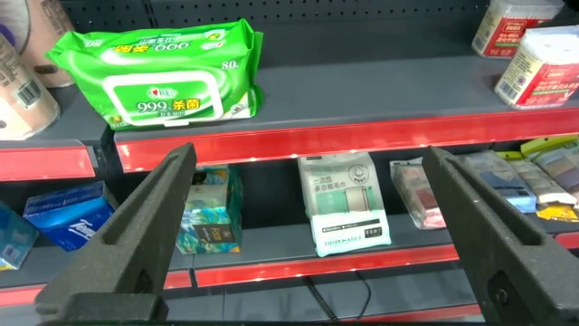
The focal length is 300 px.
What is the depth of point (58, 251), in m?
0.842
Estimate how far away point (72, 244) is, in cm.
76.9
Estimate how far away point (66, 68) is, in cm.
30.0
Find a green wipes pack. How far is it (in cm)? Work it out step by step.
Location: (159, 67)
Edges: (76, 82), (257, 69)
Size in the image = √((257 - 76)² + (82 - 69)²) = 181 px
Actual size ≈ 19.1 cm
Distance = focal length · actual size / size in the image = 300 · 19.1 / 181 = 31.7 cm
